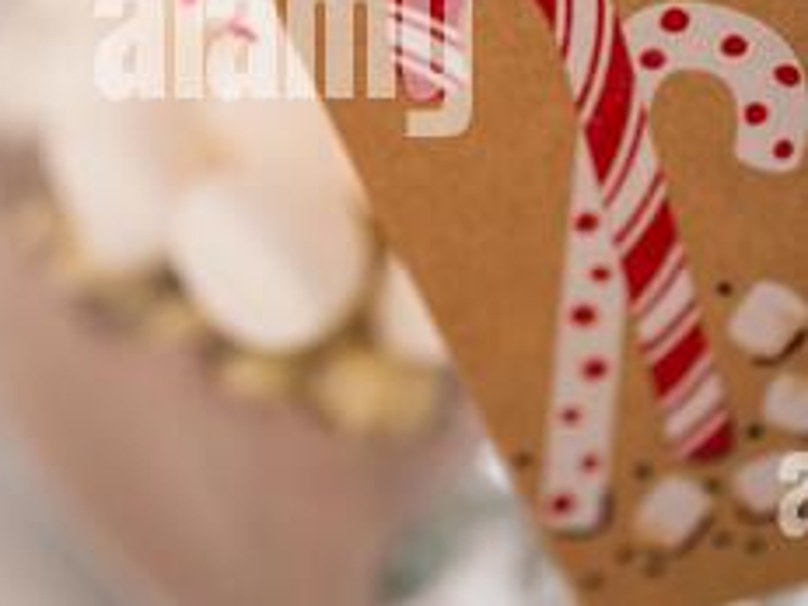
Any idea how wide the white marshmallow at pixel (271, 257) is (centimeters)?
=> About 2.0 centimeters.
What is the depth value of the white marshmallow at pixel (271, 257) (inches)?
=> About 12.2 inches from the camera.
